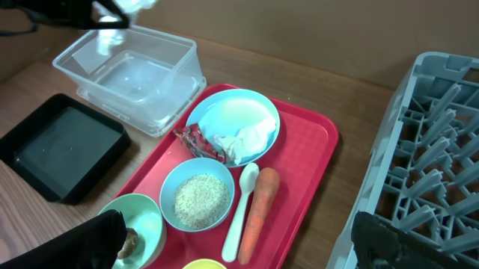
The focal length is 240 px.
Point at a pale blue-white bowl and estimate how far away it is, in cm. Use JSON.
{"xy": [198, 165], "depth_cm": 40.9}
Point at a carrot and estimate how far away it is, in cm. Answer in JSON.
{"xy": [266, 187], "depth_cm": 37.0}
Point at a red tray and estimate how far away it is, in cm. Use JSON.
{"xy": [298, 155], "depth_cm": 43.1}
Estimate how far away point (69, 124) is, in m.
0.572
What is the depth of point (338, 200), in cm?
37.9
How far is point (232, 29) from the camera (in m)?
0.598
